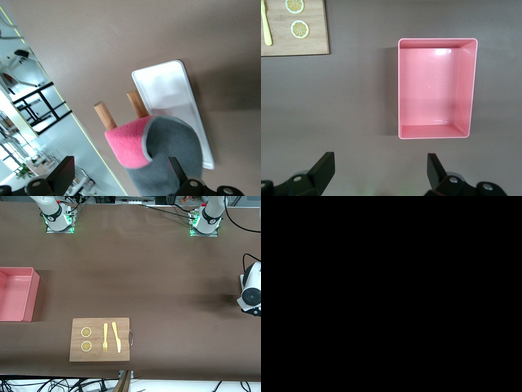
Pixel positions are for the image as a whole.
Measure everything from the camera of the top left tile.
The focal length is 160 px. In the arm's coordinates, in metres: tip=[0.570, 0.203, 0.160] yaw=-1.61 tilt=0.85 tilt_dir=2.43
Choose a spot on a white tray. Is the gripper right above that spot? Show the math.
White tray: at (163, 87)
Spot straight below the gripper: (139, 138)
Gap right in the picture: about -0.026 m (as if seen from straight overhead; perspective puts the point's pixel right of the landing spot)
Gap up in the picture: about -0.010 m (as if seen from straight overhead; perspective puts the point's pixel above the landing spot)
Picture right, in the arm's axes = (cos(yaw), sin(yaw)) = (cos(-1.61), sin(-1.61)) = (-0.039, -0.999)
Picture up, in the arm's axes = (-sin(yaw), cos(yaw)) = (0.999, -0.039)
Move = gap right * picture right + gap up * picture up = -0.026 * (-0.039, -0.999) + (-0.010) * (0.999, -0.039) = (-0.009, 0.026) m
Goal = tip + move = (0.570, 0.203) + (-0.009, 0.026) = (0.561, 0.229) m
Length of the move = sqrt((-0.009)^2 + 0.026^2) = 0.028 m
Lined up (within 0.02 m)? 0.028 >= 0.02, so no
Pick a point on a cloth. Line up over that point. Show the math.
Cloth: at (163, 149)
Spot straight below the gripper: (139, 138)
Gap right in the picture: about 0.024 m
Gap up in the picture: about -0.034 m
Picture right, in the arm's axes = (cos(yaw), sin(yaw)) = (cos(-1.61), sin(-1.61)) = (-0.039, -0.999)
Picture up, in the arm's axes = (-sin(yaw), cos(yaw)) = (0.999, -0.039)
Move = gap right * picture right + gap up * picture up = 0.024 * (-0.039, -0.999) + (-0.034) * (0.999, -0.039) = (-0.035, -0.023) m
Goal = tip + move = (0.570, 0.203) + (-0.035, -0.023) = (0.535, 0.180) m
Length of the move = sqrt((-0.035)^2 + (-0.023)^2) = 0.042 m
Lined up already (within 0.02 m)? 0.042 >= 0.02, so no
